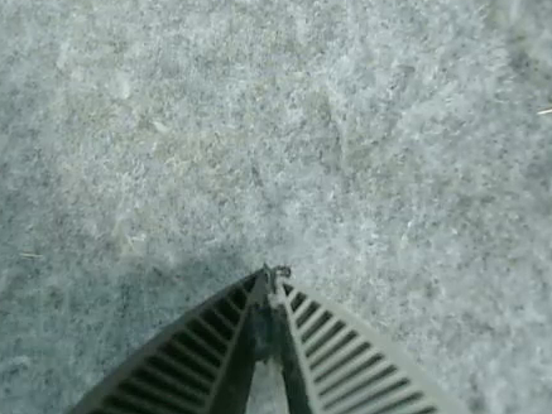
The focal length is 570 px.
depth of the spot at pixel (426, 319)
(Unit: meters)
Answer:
0.128 m
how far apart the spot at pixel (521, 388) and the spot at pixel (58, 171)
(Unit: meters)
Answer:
0.121 m
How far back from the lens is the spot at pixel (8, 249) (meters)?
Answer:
0.147 m
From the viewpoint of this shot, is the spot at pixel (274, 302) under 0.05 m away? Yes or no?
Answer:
no
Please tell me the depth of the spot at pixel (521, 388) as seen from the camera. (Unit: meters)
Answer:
0.123 m
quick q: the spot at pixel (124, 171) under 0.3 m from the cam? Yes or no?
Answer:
yes
